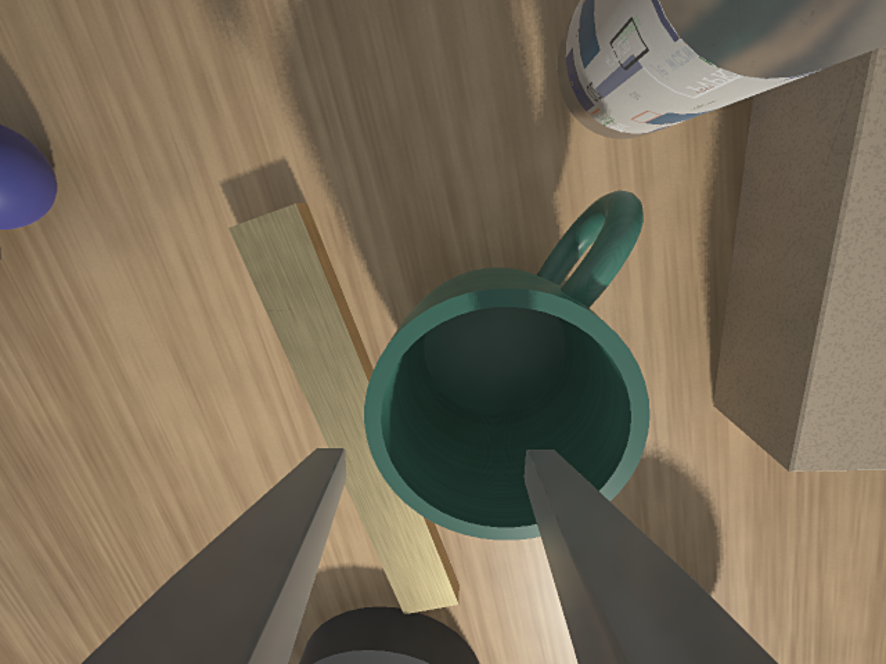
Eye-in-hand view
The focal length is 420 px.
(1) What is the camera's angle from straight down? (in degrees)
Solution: 18
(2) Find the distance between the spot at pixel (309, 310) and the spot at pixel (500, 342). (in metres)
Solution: 0.081
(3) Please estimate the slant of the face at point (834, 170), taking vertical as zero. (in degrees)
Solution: 0
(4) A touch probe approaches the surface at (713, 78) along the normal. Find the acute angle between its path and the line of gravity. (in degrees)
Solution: 90
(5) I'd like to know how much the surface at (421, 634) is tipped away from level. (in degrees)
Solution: 90
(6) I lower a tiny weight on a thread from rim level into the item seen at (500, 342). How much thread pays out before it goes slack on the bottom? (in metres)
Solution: 0.065
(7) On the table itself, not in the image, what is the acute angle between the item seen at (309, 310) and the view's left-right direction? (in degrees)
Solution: 72
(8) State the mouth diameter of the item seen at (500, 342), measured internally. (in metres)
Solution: 0.070
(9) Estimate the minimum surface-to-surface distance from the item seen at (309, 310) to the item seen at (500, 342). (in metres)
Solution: 0.019
